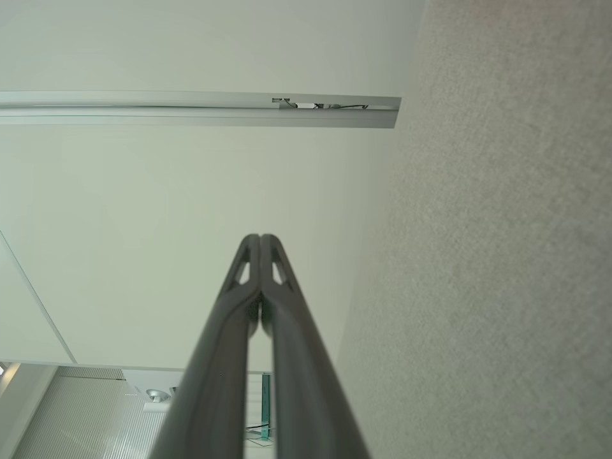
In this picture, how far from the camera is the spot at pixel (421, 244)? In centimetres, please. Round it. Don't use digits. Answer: twenty-nine centimetres
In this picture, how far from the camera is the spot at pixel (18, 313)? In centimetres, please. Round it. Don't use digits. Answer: ninety-eight centimetres
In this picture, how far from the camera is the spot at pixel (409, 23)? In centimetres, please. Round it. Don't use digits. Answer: fifty-eight centimetres
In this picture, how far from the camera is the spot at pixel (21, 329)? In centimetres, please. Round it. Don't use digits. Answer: one hundred three centimetres
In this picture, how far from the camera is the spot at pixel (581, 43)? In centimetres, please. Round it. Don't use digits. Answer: fifteen centimetres
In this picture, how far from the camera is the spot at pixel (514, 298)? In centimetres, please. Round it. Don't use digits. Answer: nineteen centimetres
